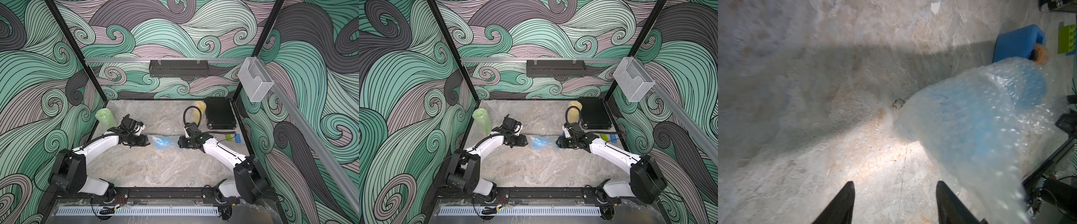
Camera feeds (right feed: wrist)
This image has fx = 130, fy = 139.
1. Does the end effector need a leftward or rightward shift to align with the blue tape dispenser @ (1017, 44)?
Right.
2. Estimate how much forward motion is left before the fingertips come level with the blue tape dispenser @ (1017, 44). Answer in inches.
6.7in.
